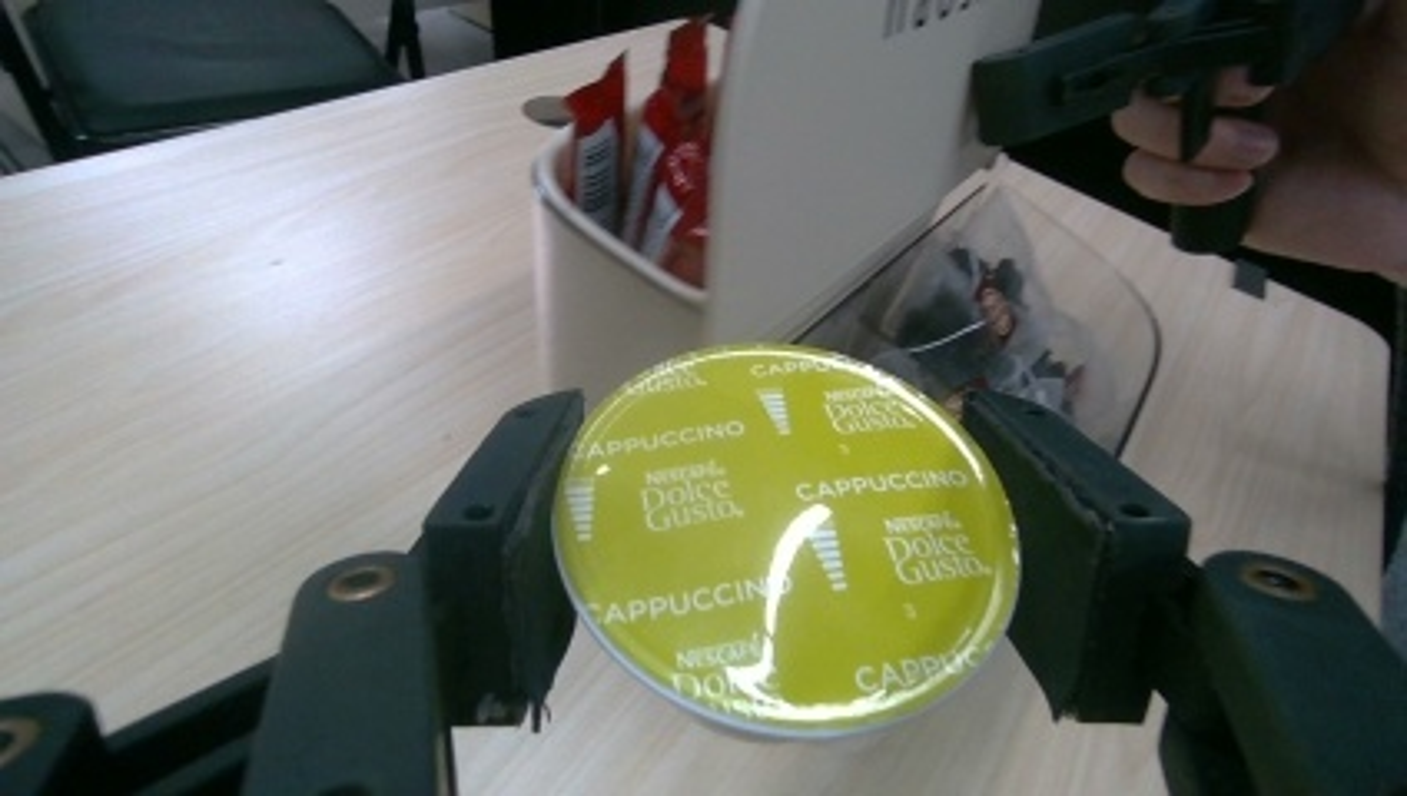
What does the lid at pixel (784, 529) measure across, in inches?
Roughly 2.0 inches.
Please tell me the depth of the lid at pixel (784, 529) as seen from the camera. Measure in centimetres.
About 8.0 centimetres from the camera.
